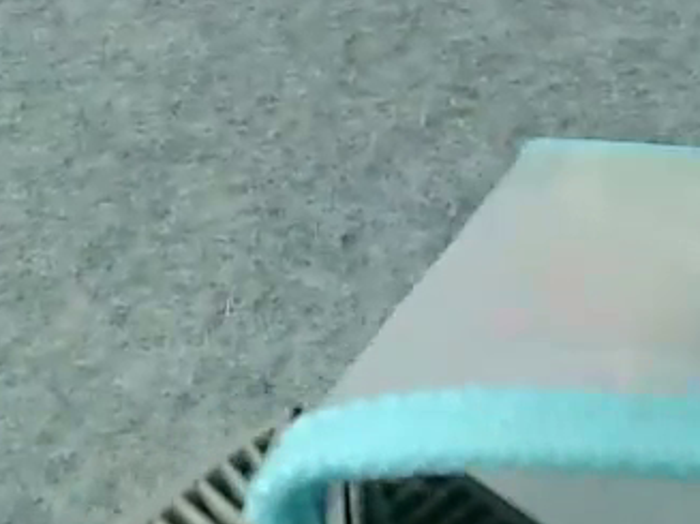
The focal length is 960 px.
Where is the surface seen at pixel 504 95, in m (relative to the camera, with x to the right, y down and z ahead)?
(0.051, -0.055, 0.316)

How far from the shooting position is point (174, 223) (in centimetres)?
30.3

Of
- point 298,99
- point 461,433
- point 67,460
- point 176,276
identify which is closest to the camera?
point 461,433

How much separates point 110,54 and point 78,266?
9.2cm

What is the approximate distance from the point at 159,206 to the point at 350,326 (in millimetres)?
78

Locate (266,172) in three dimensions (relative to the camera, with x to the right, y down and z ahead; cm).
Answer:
(-2.7, -2.9, 31.1)

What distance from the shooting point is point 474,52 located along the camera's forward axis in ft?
1.08

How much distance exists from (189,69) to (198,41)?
1.4 centimetres

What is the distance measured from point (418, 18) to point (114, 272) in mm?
139

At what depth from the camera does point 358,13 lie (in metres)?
0.35

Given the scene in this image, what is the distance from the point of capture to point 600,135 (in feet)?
0.98

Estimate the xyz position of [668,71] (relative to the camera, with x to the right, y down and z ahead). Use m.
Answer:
(0.104, -0.062, 0.312)

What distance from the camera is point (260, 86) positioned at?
0.33 metres

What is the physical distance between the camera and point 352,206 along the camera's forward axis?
0.977 ft

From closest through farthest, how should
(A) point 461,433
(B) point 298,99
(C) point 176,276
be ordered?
(A) point 461,433, (C) point 176,276, (B) point 298,99

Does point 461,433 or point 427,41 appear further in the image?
point 427,41

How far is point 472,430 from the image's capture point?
3.64 inches

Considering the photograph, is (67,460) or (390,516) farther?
(67,460)

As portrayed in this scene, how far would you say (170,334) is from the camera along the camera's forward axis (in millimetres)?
280

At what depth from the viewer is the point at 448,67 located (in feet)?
1.07

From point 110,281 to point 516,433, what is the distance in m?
0.22

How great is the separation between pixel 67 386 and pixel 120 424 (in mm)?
21

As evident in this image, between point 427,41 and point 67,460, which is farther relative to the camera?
point 427,41
